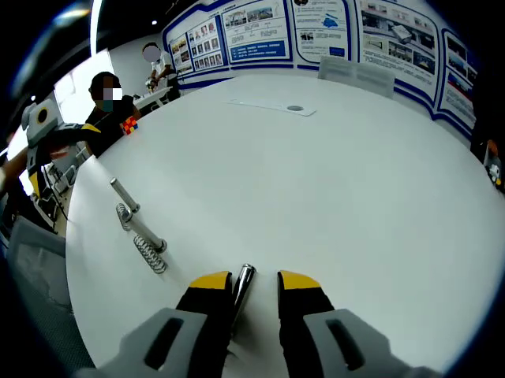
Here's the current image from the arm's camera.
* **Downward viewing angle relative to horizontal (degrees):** 45
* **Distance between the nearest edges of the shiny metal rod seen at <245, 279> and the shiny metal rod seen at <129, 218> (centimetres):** 8
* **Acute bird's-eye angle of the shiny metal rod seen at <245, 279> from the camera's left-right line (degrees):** 70
